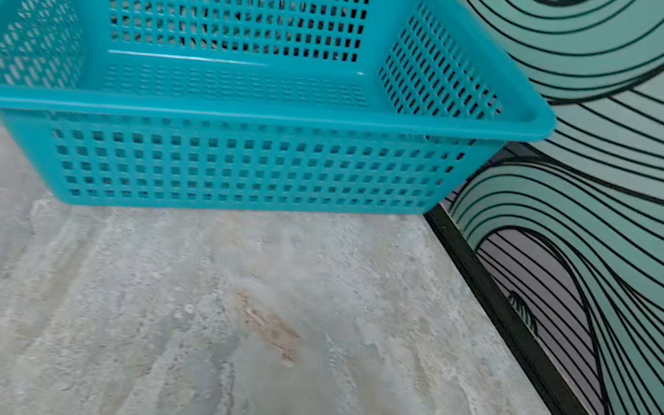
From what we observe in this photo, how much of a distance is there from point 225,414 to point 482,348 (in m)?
0.17

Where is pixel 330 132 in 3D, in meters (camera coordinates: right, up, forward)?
(-0.003, 0.040, 0.260)

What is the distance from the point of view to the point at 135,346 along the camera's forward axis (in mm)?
235

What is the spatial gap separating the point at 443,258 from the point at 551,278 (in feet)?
0.29

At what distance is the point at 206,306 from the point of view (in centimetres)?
26.5

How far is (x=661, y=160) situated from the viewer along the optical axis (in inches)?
11.86

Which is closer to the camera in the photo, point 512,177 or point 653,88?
point 653,88

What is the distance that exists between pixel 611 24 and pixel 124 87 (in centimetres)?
37.0

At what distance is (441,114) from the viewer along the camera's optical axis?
380mm

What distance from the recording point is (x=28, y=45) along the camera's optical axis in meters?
0.27

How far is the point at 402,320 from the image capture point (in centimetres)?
29.9

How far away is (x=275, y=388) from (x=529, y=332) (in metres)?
0.22

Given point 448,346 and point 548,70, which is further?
point 548,70

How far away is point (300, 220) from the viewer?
334 millimetres

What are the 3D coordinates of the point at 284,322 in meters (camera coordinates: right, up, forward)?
(-0.030, -0.066, 0.273)

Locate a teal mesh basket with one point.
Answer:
[230, 101]

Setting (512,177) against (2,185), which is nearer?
(2,185)

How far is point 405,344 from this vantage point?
28.8 centimetres
